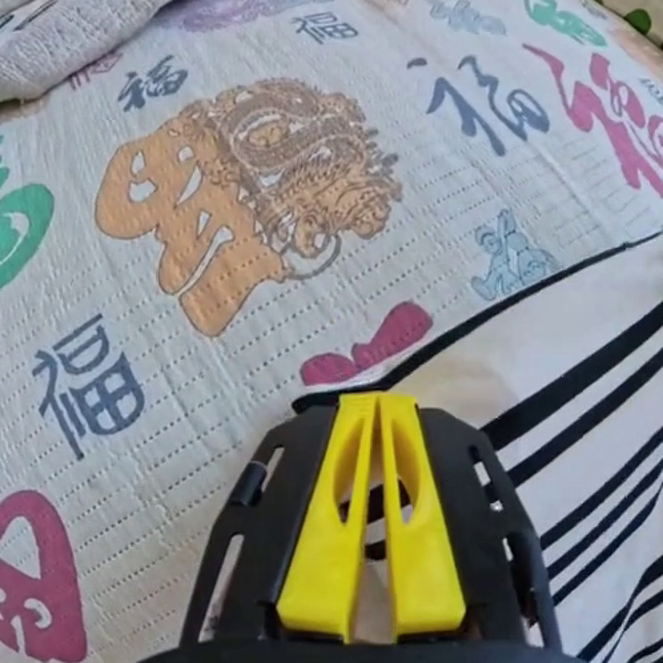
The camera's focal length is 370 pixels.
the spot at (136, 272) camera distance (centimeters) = 20.7
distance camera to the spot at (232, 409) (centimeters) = 18.6
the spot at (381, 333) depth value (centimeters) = 19.9
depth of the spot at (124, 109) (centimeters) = 24.8
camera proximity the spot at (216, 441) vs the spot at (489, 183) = spot at (216, 441)
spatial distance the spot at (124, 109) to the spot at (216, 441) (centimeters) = 26.5
